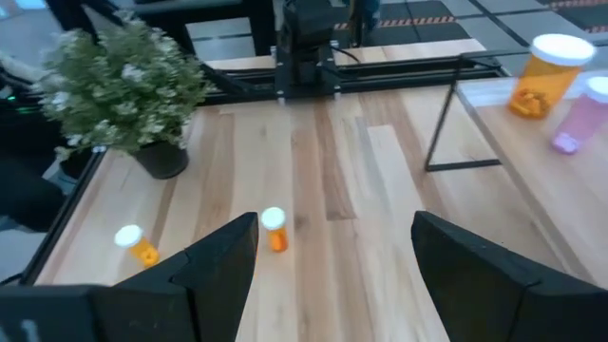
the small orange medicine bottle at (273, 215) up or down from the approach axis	down
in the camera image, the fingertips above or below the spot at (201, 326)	above
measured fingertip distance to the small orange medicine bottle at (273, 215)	24.3 cm
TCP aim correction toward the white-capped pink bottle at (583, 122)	right by 21.1 cm; up by 0.7 cm
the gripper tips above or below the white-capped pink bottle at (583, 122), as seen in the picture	below
